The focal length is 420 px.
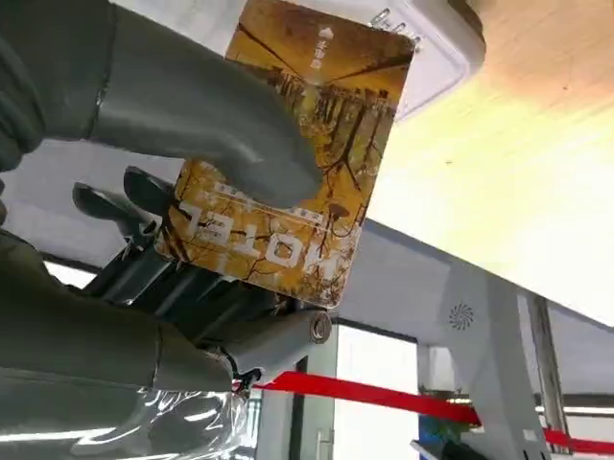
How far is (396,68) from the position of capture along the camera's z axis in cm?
15.2

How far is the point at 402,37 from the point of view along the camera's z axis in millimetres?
151

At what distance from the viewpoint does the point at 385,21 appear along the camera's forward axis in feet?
0.473

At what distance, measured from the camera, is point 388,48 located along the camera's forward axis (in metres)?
0.151

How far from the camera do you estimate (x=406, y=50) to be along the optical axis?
151 mm

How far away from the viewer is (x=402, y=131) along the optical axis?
236 millimetres
